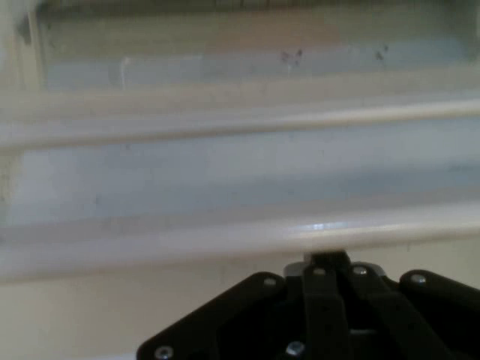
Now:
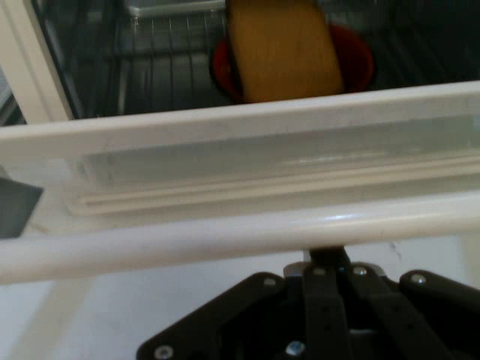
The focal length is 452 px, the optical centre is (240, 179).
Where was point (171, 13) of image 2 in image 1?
out of view
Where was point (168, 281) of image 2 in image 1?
[115, 90]
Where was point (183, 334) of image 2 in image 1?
on the gripper
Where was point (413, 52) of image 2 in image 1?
out of view
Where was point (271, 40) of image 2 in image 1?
out of view
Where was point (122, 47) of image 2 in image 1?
out of view
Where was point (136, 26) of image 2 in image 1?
out of view
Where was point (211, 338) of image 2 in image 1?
on the gripper
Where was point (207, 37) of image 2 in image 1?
out of view
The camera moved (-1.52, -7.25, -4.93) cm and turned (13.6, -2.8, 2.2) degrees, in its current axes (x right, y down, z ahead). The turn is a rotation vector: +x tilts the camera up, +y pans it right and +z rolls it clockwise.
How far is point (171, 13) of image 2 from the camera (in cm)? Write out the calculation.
Same point in image 1: out of view, so can't triangulate
Depth by eye ≈ 62.6 cm
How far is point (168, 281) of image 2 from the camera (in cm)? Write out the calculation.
Same point in image 1: (115, 90)
Lens distortion: small
Corrected for the turn = (115, 90) rotated by (-13.6, 2.8, -2.2) degrees = (139, 203)
Shift in y = 203 - 281 = -78 px
Pixels from centre = 203 - 179 = 24 px
Depth = (focal length * move down - pixels from centre * move ahead) / shift = (452 * (-7.25) - 24 * (-4.93)) / (-78) = (-3277 - (-118.32)) / (-78) = -3158.68 / (-78) = 40.5 cm
